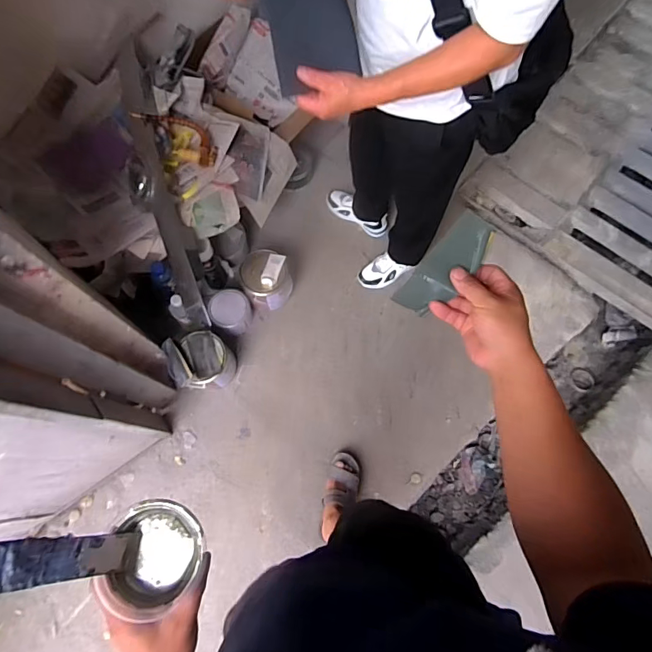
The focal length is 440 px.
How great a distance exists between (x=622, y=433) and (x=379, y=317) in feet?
2.868

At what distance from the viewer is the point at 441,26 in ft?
2.256

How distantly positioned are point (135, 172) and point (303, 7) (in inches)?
26.40

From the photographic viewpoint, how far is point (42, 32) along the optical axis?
1.168m

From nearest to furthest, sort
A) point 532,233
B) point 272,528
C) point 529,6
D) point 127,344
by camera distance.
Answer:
point 529,6, point 127,344, point 272,528, point 532,233

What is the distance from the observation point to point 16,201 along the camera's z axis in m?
1.065

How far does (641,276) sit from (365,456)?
4.811ft

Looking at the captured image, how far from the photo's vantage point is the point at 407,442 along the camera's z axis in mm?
1427

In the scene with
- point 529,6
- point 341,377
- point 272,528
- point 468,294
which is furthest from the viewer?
point 341,377

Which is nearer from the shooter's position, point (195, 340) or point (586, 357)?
point (195, 340)

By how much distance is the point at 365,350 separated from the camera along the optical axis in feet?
5.038

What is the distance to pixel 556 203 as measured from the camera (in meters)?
1.780

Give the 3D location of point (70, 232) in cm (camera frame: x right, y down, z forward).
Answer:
(-69.3, -25.3, 119.3)

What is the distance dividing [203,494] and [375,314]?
0.818 m

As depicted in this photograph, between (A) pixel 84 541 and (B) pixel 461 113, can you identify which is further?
(B) pixel 461 113

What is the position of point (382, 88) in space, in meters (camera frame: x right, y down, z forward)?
(0.085, -0.359, 0.667)

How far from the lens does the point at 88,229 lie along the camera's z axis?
1223 mm

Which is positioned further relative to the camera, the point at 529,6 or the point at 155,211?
the point at 155,211

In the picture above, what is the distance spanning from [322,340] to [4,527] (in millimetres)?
1022

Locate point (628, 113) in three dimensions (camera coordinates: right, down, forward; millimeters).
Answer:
(1293, -907, 1882)

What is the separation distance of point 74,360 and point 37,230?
0.433 meters

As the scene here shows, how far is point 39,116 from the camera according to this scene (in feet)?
4.155

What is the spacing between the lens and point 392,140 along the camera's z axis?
101.4cm
